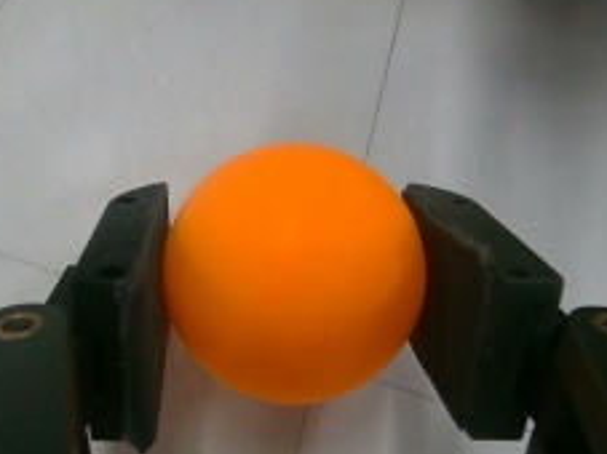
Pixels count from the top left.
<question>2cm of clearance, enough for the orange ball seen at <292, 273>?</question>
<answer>no</answer>
